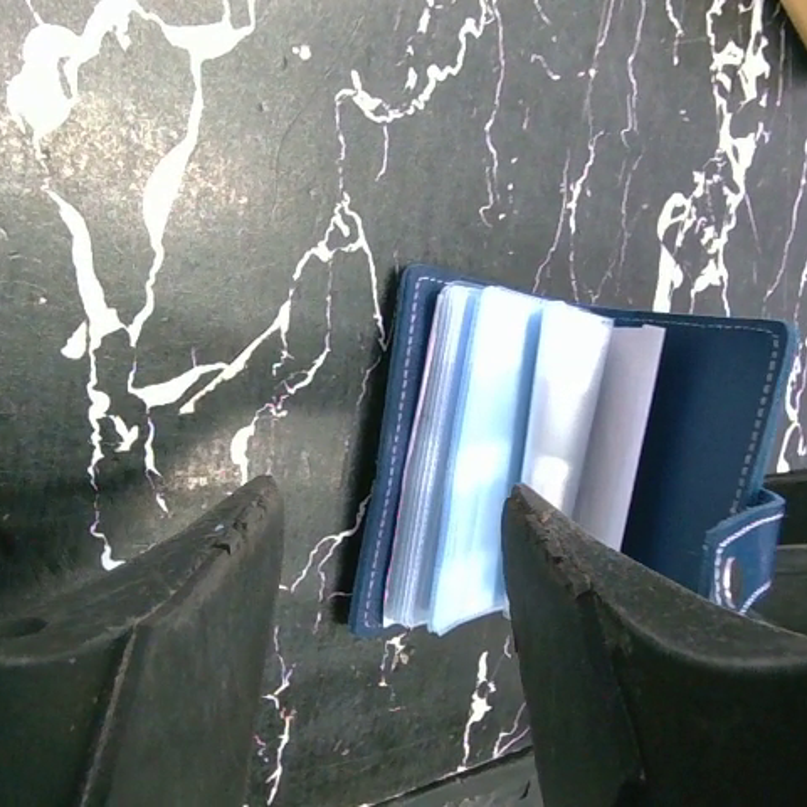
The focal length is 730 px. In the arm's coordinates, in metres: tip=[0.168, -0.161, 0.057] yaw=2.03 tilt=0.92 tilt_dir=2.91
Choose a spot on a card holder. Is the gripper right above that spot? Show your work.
Card holder: pixel (737, 369)
Where the gripper would land: (279, 452)
Offset right in the picture ≈ 0.093 m
Offset up in the picture ≈ 0.020 m
Picture right, in the arm's axes = (cos(yaw), sin(yaw)) = (cos(2.03), sin(2.03)) = (-0.443, 0.896)
Picture up, in the arm's axes = (-sin(yaw), cos(yaw)) = (-0.896, -0.443)
Move = offset right × picture right + offset up × picture up = 0.093 × (-0.443, 0.896) + 0.020 × (-0.896, -0.443) = (-0.059, 0.074) m
New position = tip + move = (0.168, -0.161) + (-0.059, 0.074) = (0.109, -0.087) m
Length of the move = √((-0.059)² + 0.074²) = 0.095 m
Lined up (within 0.02 m)? 0.095 ≥ 0.02, so no
